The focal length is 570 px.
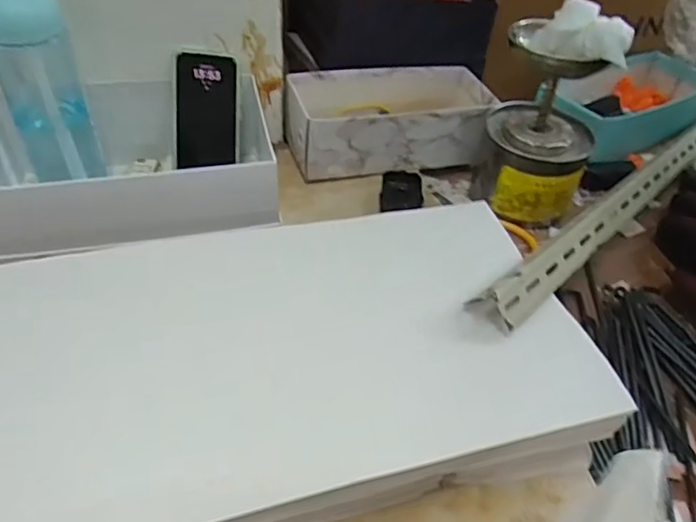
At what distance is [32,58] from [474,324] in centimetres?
51.0

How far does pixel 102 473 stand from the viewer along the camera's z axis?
45.5 cm

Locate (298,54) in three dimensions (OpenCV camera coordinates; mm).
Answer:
(-78, -329, 910)

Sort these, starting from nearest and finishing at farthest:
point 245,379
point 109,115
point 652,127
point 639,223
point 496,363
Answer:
point 496,363
point 245,379
point 109,115
point 639,223
point 652,127

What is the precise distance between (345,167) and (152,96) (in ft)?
0.81

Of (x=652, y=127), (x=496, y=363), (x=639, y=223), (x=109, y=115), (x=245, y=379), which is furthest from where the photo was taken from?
(x=652, y=127)

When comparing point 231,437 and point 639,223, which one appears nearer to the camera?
point 231,437

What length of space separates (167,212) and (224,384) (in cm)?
28.0

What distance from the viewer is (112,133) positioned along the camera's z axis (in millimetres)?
707

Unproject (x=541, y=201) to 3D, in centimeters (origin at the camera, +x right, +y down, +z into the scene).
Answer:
(24.3, -7.5, 71.0)

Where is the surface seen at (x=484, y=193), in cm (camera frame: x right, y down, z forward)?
(19.2, -9.6, 79.8)

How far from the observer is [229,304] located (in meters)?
0.53

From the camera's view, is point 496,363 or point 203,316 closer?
point 496,363

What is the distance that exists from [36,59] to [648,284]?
73.9 centimetres

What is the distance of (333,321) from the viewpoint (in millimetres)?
533

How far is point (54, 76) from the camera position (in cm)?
60.5

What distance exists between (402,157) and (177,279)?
13.98 inches

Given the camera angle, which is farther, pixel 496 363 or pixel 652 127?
pixel 652 127

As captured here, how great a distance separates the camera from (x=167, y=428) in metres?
0.48

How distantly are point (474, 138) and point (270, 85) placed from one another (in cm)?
28.0

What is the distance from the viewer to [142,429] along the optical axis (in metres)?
0.48

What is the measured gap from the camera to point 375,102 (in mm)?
828

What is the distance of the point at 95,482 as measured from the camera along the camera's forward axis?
45.1 cm
